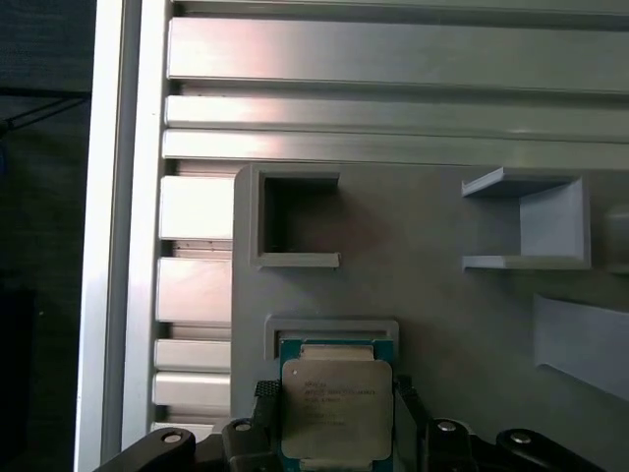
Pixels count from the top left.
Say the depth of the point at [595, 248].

The depth is 7.2 inches.

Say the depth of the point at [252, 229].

The depth is 5.7 inches.

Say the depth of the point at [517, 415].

The depth is 7.1 inches.

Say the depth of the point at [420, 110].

The depth is 7.6 inches.

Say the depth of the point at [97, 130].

The depth is 7.5 inches.

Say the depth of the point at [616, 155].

The depth is 7.5 inches.

